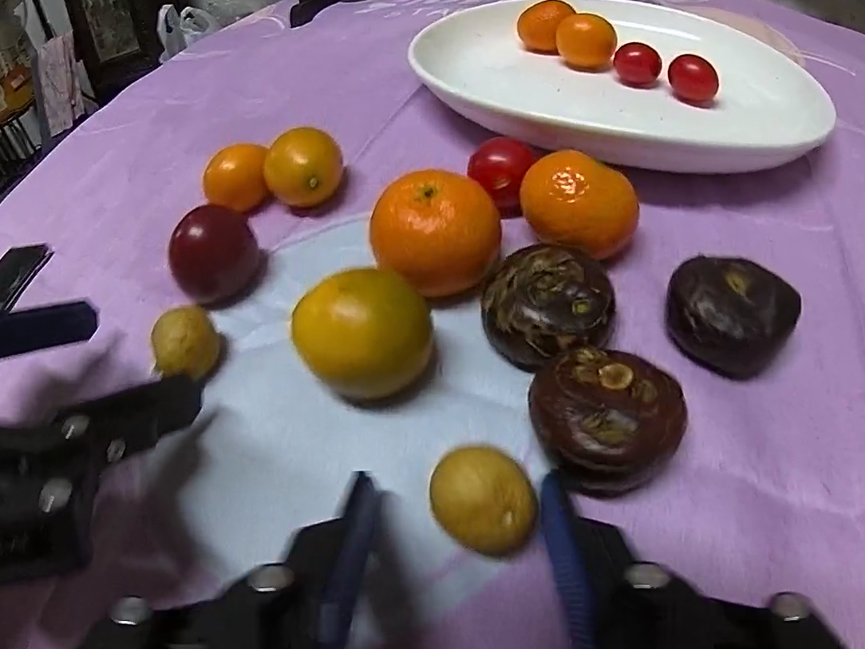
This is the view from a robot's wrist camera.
Drawing a vertical line through the red cherry tomato @ column 696, row 81, how many of the yellow fruit @ column 363, row 326 and the red cherry tomato @ column 696, row 81 lie strictly to its left in the picture: none or one?
(1) none (2) one
2
Is it correct to say that the red cherry tomato @ column 696, row 81 sits nearer to the camera than the yellow fruit @ column 363, row 326?
(1) yes (2) no
2
Suppose another picture is butted against this photo's right edge. Is the white plate @ column 771, row 114 nearer that shared border than the opposite edge?
(1) no (2) yes
2
Reading the image from its left edge, does the red cherry tomato @ column 696, row 81 come later than the yellow fruit @ column 363, row 326?
(1) yes (2) no
1
After a top-bottom mirror of this image, would the part of the white plate @ column 771, row 114 sit in the right or left half?
(1) right (2) left
1
